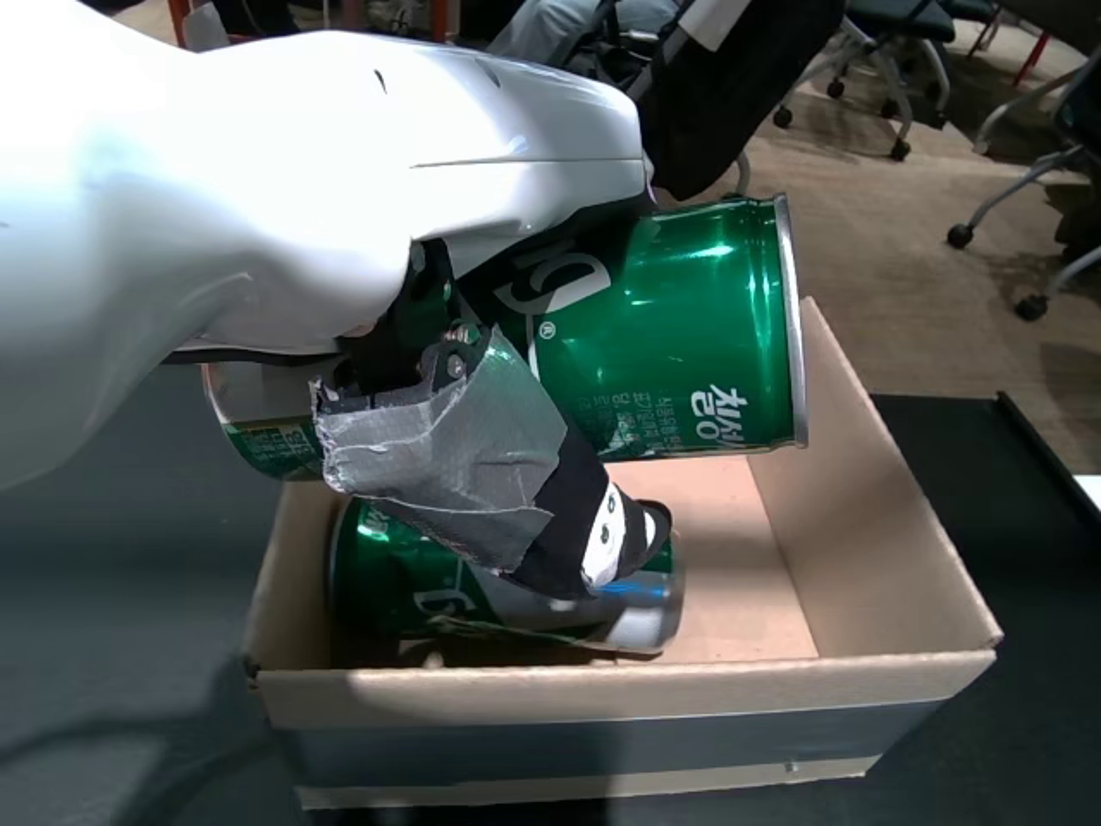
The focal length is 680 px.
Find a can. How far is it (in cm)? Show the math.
Pixel: (399, 585)
Edges: (328, 562), (679, 611)
Size in the image = sqrt((679 - 328)^2 + (611 - 562)^2) = 354 px
Real size ≈ 13.3 cm
Depth = focal length * real size / size in the image = 680 * 13.3 / 354 = 25.5 cm
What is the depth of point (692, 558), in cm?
32.9
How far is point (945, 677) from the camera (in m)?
0.213
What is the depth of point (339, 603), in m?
0.255
